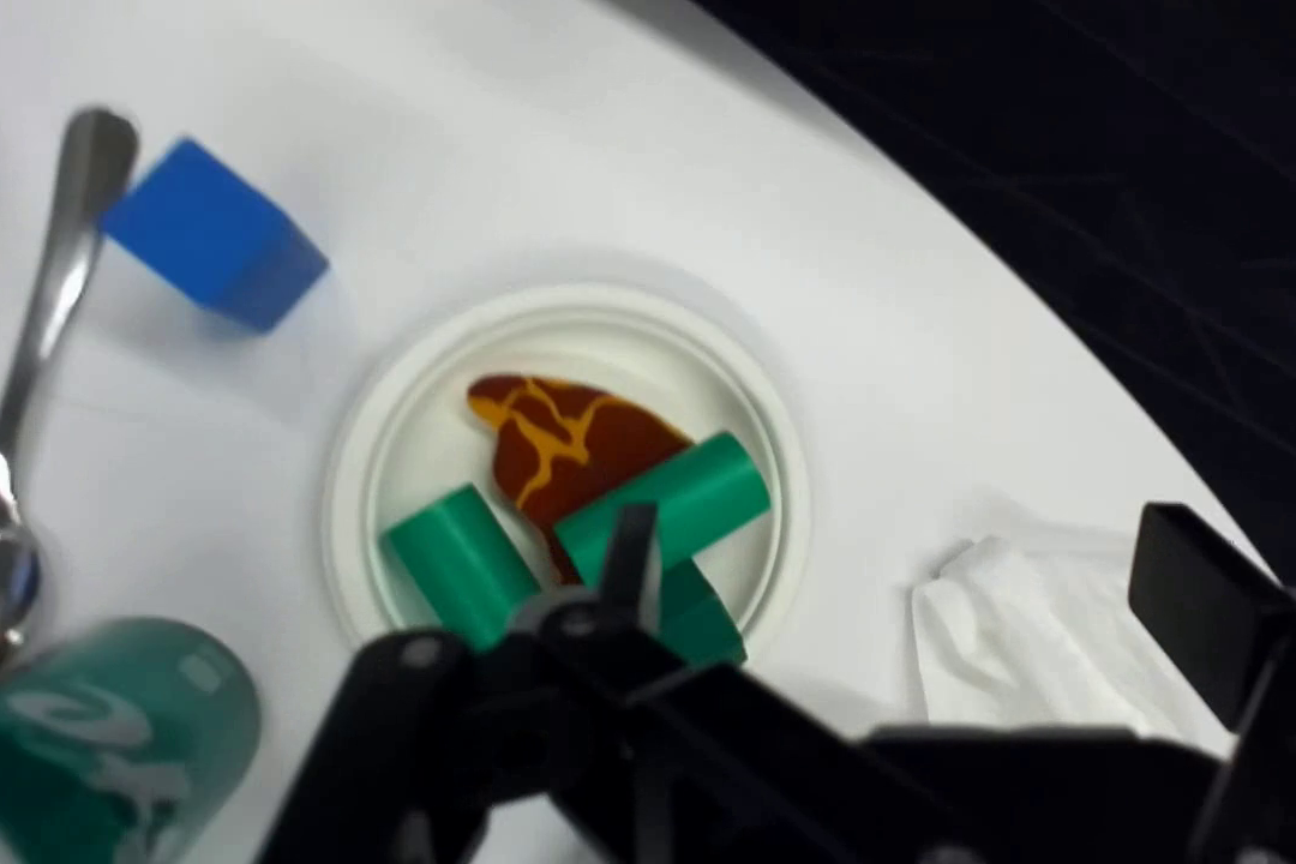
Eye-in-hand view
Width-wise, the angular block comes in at 2.9 cm.
